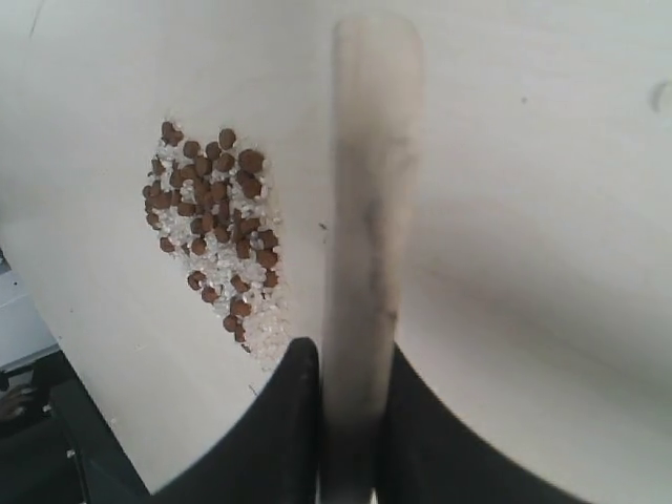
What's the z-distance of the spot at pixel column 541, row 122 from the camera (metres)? 0.108 m
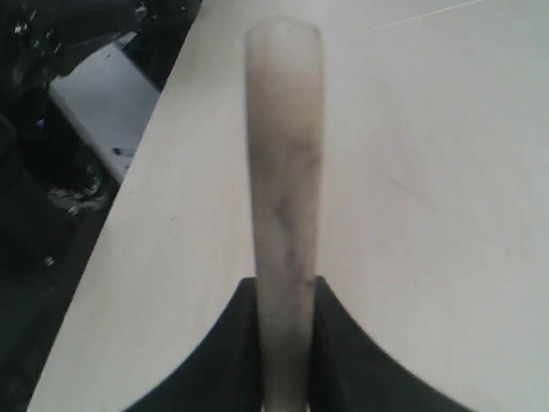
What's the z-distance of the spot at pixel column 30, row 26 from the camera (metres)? 0.334 m
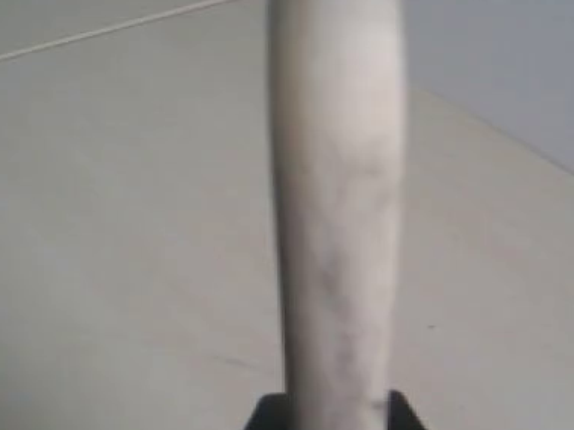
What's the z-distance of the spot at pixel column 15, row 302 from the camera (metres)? 0.446 m
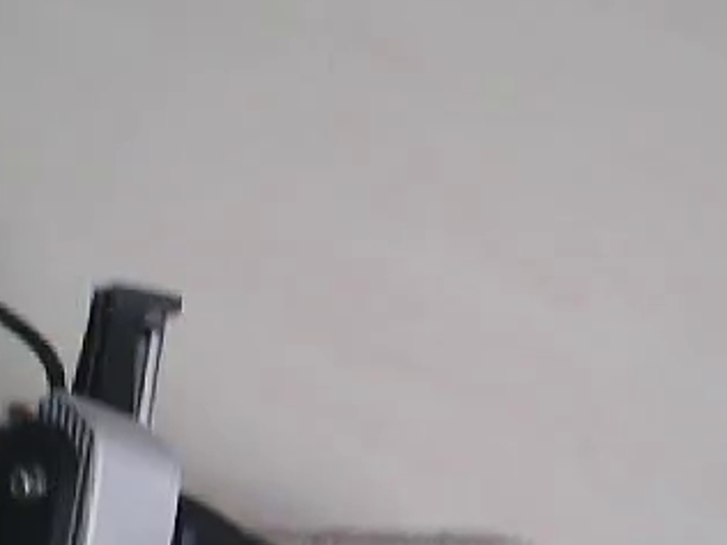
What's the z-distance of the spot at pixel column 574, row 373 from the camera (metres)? 0.405 m
